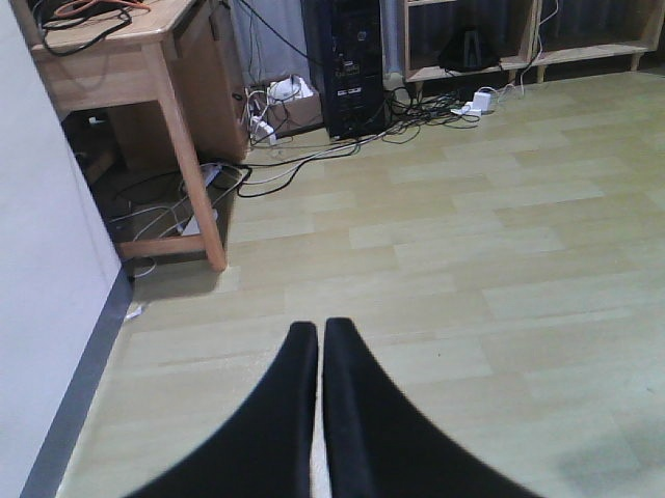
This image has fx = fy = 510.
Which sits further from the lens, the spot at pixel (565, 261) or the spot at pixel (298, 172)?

Between the spot at pixel (298, 172) and the spot at pixel (565, 261), the more distant from the lens is the spot at pixel (298, 172).

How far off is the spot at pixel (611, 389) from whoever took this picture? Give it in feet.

The camera sees the spot at pixel (611, 389) at a depth of 3.6 feet.

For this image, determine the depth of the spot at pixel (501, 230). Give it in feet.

The image puts the spot at pixel (501, 230) at a depth of 5.3 feet.

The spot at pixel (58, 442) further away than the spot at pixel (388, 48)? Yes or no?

no

